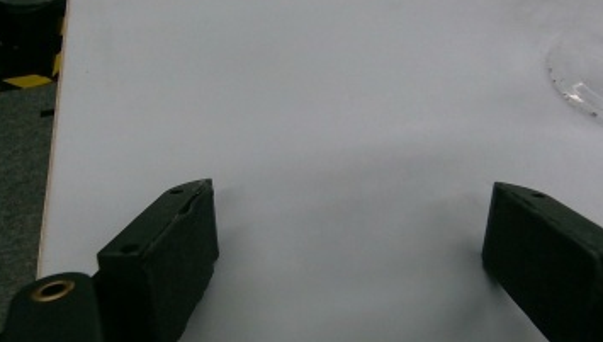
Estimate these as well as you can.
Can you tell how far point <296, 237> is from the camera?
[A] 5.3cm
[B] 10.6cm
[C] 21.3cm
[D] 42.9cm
B
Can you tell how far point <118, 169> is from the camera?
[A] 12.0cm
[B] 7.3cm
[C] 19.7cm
A
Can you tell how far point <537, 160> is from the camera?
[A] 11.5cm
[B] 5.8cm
A
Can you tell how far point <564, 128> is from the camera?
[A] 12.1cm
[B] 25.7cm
A
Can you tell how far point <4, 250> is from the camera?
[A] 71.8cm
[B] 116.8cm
A
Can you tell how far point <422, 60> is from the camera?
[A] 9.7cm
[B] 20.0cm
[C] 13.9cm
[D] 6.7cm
C
